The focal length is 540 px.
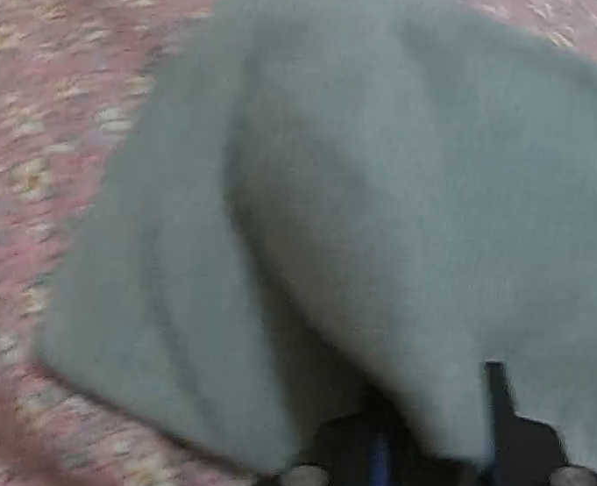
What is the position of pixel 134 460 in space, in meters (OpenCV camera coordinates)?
(-0.039, 0.048, 0.112)

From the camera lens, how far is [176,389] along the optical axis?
114 mm

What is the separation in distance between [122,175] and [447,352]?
0.298 ft

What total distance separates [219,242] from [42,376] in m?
0.055

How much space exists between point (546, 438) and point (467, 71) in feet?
0.359

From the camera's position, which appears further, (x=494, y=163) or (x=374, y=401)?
(x=494, y=163)

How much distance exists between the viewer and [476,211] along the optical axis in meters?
0.135

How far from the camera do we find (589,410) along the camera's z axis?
12.0 cm

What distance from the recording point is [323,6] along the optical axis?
0.148m

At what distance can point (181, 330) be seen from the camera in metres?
0.118

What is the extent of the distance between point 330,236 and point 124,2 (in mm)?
120

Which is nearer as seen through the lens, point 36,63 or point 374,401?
point 374,401

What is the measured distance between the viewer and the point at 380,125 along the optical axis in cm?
12.2

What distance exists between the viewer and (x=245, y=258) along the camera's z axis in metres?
0.122

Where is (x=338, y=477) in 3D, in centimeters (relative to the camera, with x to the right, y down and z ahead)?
(0.5, 3.6, 7.8)

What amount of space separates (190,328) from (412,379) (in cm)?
5.1

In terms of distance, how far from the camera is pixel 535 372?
121mm

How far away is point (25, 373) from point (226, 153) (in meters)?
0.074

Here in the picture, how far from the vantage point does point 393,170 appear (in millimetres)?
115

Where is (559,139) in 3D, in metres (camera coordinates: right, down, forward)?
(0.078, -0.032, 0.147)
